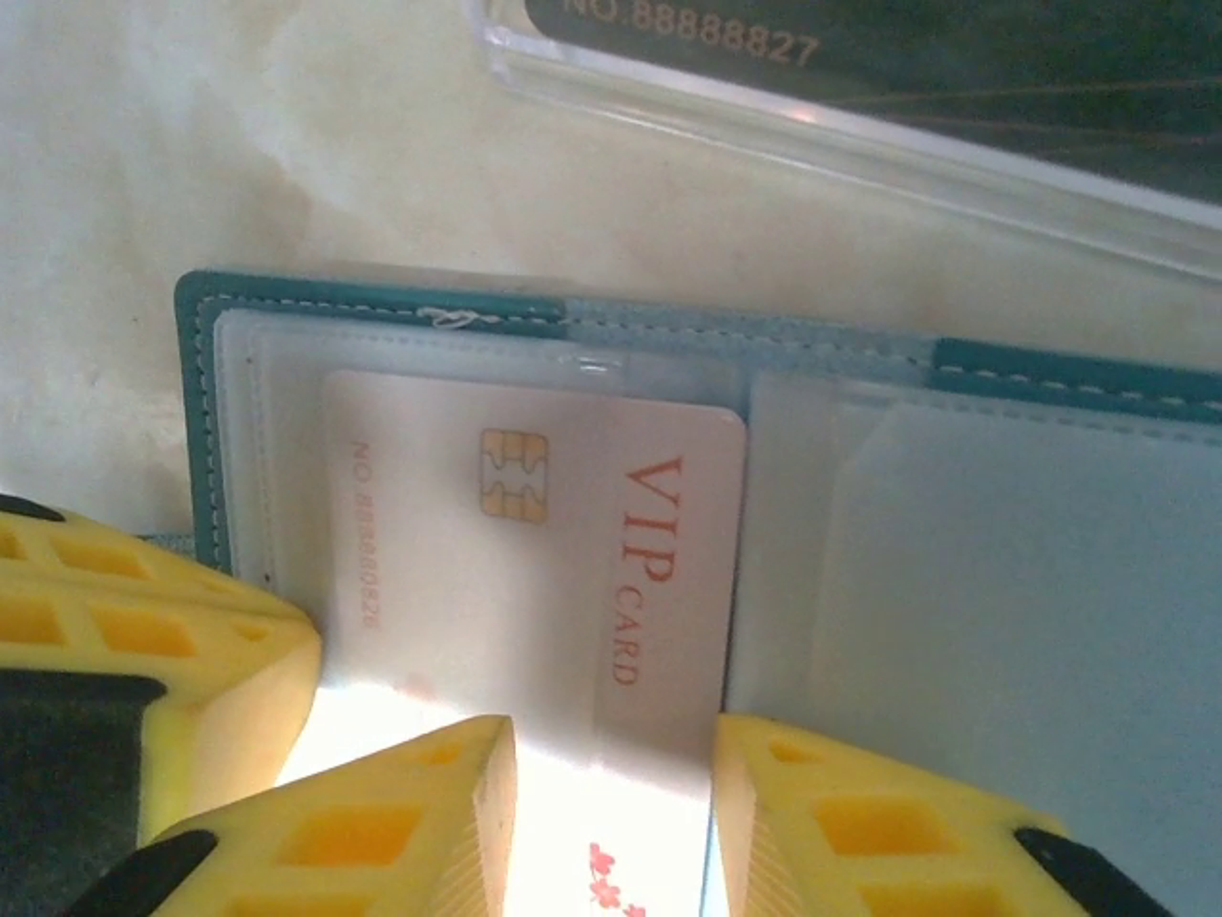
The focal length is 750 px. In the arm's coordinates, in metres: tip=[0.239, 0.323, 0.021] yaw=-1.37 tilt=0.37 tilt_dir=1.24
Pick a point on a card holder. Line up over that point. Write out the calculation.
Card holder: at (197, 383)
Going straight down, the gripper lands at: (626, 730)
Gap right in the picture: about -0.065 m
Gap up in the picture: about 0.042 m
Picture right, in the arm's axes = (cos(yaw), sin(yaw)) = (cos(-1.37), sin(-1.37)) = (0.199, -0.980)
Picture up, in the arm's axes = (-sin(yaw), cos(yaw)) = (0.980, 0.199)
Move = gap right * picture right + gap up * picture up = -0.065 * (0.199, -0.980) + 0.042 * (0.980, 0.199) = (0.028, 0.072) m
Target = tip + move = (0.239, 0.323) + (0.028, 0.072) = (0.267, 0.395) m
Distance to move = sqrt(0.028^2 + 0.072^2) = 0.077 m
Already lined up (within 0.02 m)? 0.077 >= 0.02, so no
